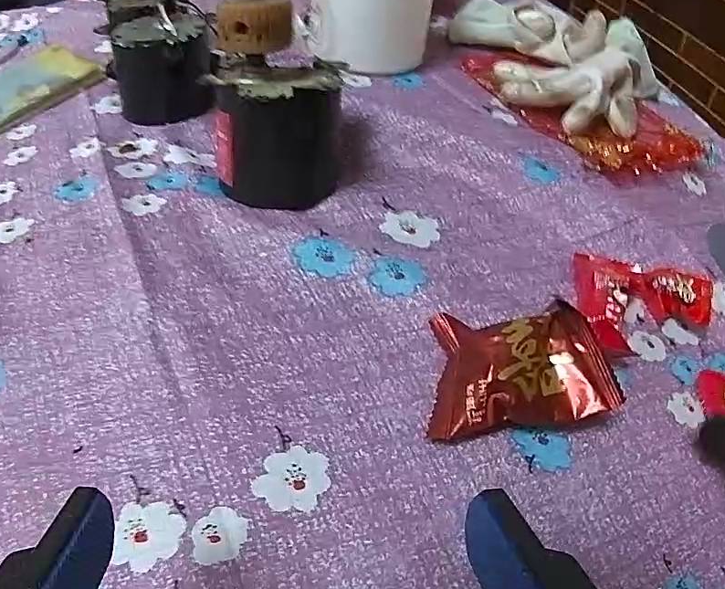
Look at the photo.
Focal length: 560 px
Question: closer to camera: the surface at (270,6) or the surface at (509,71)?
Answer: the surface at (270,6)

Question: Distance from the surface at (695,530) to the surface at (509,71)? A rough figure will do.
Answer: approximately 0.30 m

Question: Estimate, in the real 3D scene, the distance from the surface at (433,149) to the surface at (691,350). A rough figure will do.
Answer: approximately 0.16 m

Question: At what distance from the camera does the surface at (405,573) appear? A rough figure will do.
Answer: approximately 0.15 m

Question: From where the camera is, is the surface at (267,89) the more distant one compared to the surface at (433,149)? Answer yes or no.
Answer: no

Question: For this image, determine the depth of the surface at (695,530). A rough figure will do.
Answer: approximately 0.17 m

Question: Measure the straight-line distance from the surface at (405,573) to the surface at (267,89). A rough figure will do.
Answer: approximately 0.19 m

